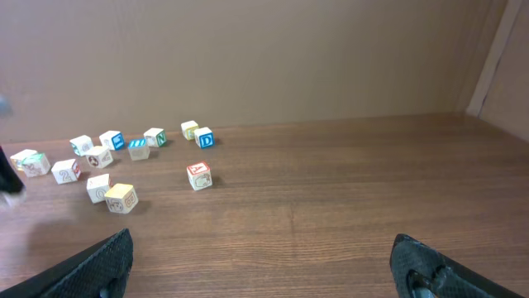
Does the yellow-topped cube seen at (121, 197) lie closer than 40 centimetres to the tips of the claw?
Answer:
Yes.
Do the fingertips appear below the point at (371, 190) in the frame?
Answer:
Yes.
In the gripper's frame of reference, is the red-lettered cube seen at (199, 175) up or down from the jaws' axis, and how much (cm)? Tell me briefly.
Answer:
The gripper should go 14.1 centimetres down.
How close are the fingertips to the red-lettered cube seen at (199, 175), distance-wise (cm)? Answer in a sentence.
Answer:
From the fingertips, the distance to the red-lettered cube seen at (199, 175) comes to 33.9 centimetres.
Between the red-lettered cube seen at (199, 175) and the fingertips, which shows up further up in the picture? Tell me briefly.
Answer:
The red-lettered cube seen at (199, 175) is further up in the picture.
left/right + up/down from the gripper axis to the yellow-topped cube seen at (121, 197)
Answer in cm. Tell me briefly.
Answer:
You'd move 19.8 centimetres to the left and 14.6 centimetres down.
